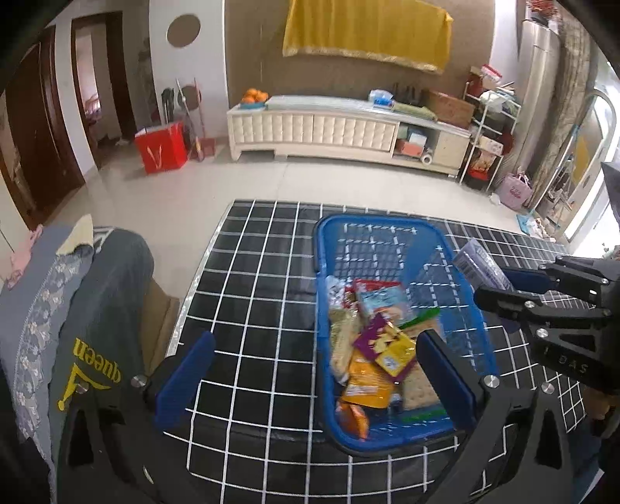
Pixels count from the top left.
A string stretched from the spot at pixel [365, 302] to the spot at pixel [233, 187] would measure 123 centimetres.
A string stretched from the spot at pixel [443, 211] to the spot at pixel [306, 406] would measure 134 centimetres.
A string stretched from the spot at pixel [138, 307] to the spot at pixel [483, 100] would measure 205 centimetres.
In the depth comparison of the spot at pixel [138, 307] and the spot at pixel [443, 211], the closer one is the spot at pixel [138, 307].
